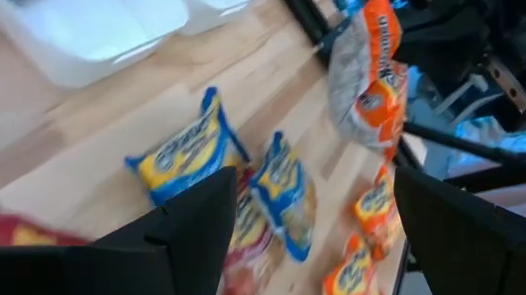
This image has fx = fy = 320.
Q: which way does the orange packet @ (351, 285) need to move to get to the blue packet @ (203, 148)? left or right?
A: Left.
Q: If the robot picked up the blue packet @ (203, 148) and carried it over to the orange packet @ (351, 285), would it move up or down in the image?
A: Down.
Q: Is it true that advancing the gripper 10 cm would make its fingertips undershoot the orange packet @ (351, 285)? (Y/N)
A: Y.
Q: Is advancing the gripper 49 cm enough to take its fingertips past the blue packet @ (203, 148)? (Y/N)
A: Y.
